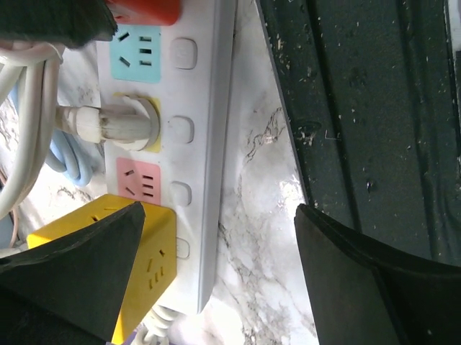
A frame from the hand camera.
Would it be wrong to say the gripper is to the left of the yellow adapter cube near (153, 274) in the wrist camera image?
Yes
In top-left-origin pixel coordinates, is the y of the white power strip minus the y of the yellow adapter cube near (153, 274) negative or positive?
Negative
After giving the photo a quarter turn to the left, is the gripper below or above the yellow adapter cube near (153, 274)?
Above
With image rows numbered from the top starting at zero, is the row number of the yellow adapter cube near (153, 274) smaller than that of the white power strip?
No
